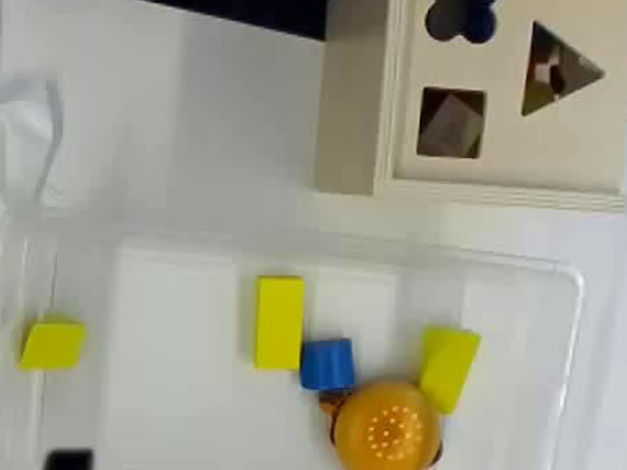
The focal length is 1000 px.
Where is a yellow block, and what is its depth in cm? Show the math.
Location: (278, 286)
Edge pixels: (277, 369), (281, 275)
Apparent size = √((281 - 277)² + (369 - 275)²) = 94 px
True size ≈ 6.0 cm
Distance = focal length · true size / apparent size = 1000 · 6.0 / 94 = 63.8 cm
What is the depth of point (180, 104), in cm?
62.4
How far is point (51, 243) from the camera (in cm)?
63.4
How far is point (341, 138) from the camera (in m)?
0.58
